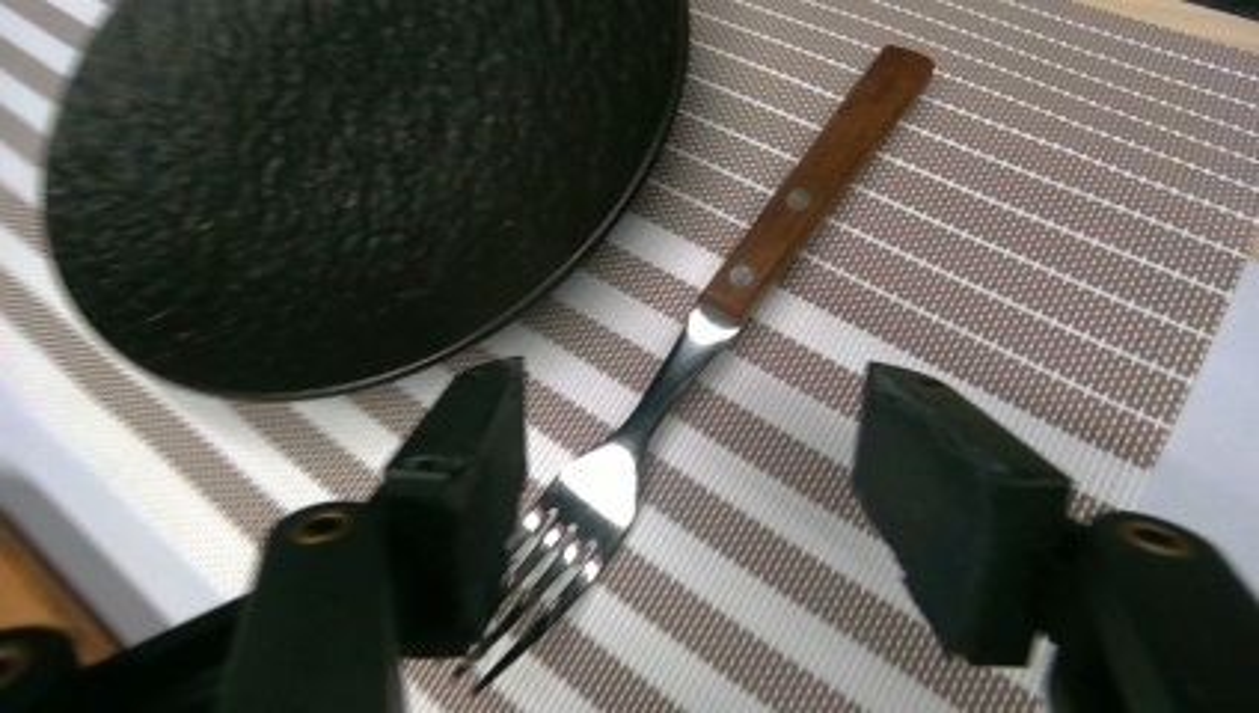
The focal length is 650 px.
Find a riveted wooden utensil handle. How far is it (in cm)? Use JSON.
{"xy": [895, 81], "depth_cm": 18.2}
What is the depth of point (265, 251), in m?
0.197
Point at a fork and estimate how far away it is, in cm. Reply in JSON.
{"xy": [574, 524], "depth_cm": 16.5}
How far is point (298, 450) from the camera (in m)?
0.185
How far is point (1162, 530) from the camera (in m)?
0.066
